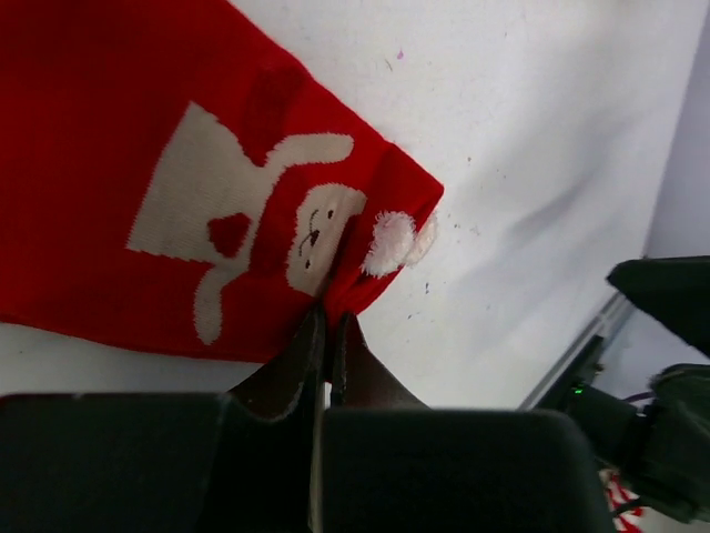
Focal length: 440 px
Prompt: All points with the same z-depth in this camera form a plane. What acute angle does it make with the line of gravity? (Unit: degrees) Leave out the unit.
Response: 41

